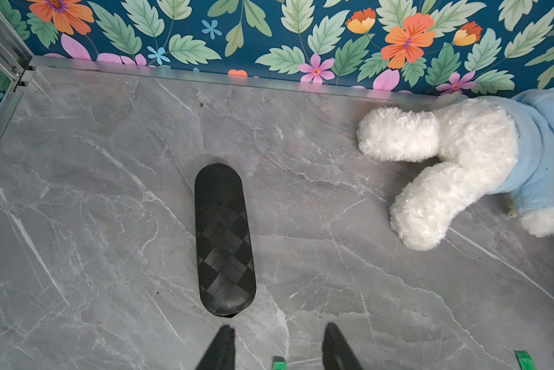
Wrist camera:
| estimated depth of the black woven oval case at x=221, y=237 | 29.6 centimetres |
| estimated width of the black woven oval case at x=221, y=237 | 5.9 centimetres |
